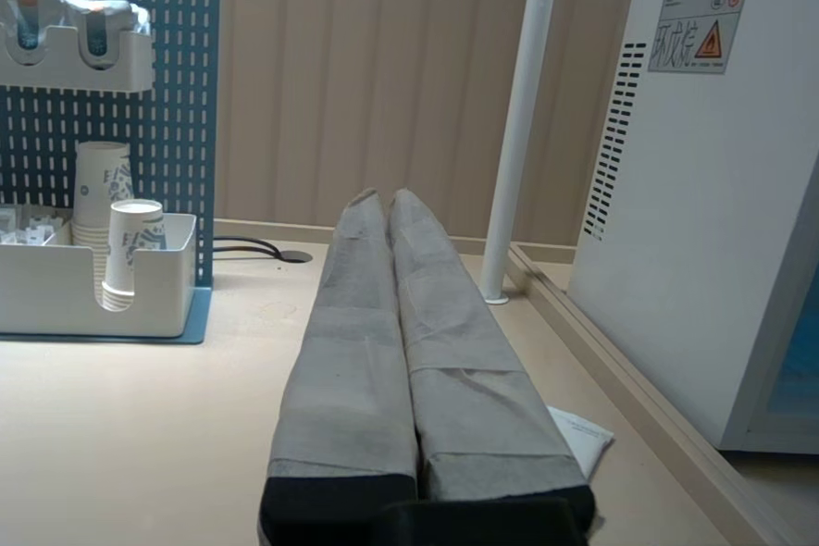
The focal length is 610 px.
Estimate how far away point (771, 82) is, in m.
0.489
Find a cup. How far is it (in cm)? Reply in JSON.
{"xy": [137, 215], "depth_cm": 61.6}
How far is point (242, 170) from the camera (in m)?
1.000
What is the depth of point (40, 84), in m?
0.596
